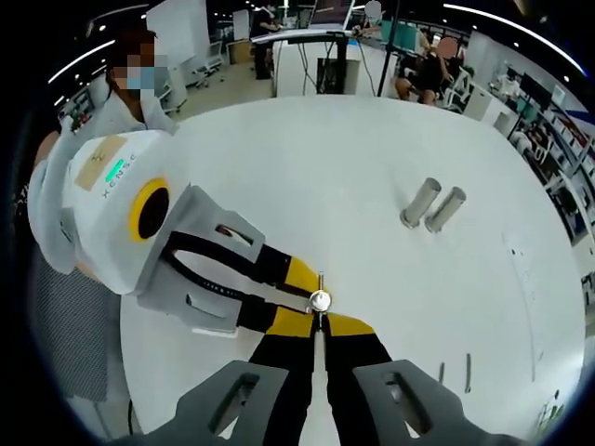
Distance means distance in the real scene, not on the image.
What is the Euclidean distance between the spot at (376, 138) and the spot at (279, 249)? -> Around 25.5 centimeters, point to point.
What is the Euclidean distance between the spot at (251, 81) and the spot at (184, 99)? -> Around 116.6 centimeters, point to point.
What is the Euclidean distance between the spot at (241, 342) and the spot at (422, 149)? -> Around 40.0 centimeters, point to point.
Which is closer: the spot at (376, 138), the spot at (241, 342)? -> I'd say the spot at (241, 342).
